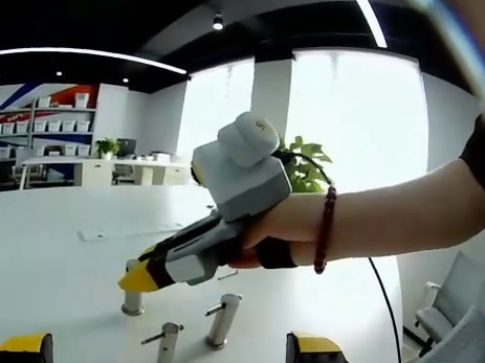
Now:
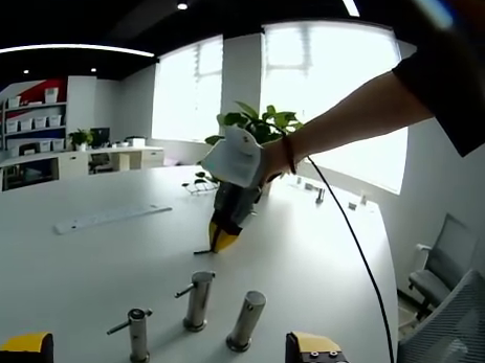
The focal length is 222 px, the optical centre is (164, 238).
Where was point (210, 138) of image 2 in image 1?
hidden
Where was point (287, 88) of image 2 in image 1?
[314, 116]
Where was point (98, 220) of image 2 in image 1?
[124, 231]
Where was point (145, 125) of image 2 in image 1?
[171, 141]
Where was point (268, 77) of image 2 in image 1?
[296, 104]
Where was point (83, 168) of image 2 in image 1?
[106, 178]
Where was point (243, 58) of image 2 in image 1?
[273, 83]
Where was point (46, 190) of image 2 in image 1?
[69, 195]
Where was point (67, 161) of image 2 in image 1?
[91, 168]
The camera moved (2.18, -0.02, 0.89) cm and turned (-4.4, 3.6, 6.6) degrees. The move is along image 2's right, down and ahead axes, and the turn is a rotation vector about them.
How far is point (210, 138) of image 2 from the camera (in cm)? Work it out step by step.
In image 1: hidden, so can't triangulate
Depth ≈ 77.1 cm
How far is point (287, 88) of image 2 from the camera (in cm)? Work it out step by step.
In image 1: (314, 116)
Lens distortion: too large to triangulate
Depth ≈ 178.7 cm
